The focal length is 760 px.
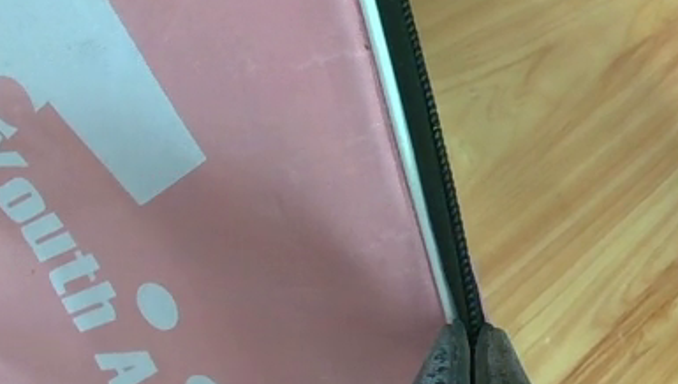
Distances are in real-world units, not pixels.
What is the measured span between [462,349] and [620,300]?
0.218m

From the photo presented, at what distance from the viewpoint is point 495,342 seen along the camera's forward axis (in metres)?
0.128

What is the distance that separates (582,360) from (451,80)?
0.421 feet

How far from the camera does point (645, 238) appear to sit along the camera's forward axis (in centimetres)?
33.1

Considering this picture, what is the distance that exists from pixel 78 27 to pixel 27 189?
0.044 metres

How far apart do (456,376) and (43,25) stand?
12.9 cm

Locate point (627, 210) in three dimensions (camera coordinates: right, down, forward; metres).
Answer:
(0.131, 0.008, 0.331)

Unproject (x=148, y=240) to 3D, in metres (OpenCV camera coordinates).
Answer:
(-0.043, 0.012, 0.187)

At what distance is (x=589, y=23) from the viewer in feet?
1.157

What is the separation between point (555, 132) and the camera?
32.8 centimetres

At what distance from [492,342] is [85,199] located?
11.0 centimetres

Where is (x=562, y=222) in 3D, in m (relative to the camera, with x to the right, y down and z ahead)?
(0.096, 0.013, 0.316)

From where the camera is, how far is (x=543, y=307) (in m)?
0.302

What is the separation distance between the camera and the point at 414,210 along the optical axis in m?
0.148

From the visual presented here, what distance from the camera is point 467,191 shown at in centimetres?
30.3

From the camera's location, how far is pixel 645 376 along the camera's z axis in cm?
31.1

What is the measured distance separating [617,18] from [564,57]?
1.77 inches

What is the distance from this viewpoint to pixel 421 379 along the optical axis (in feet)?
0.364
